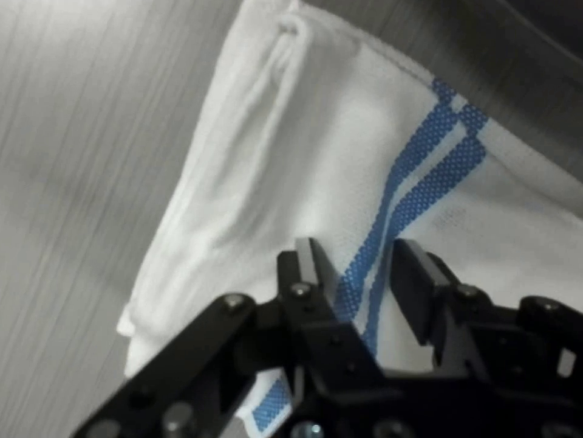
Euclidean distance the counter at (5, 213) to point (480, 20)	7.2 inches
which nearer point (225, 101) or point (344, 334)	Point (344, 334)
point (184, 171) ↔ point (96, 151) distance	1.3 inches
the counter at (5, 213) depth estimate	6.4 inches
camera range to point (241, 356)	4.5 inches
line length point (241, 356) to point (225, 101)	3.3 inches
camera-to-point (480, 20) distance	6.0 inches
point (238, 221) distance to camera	6.2 inches
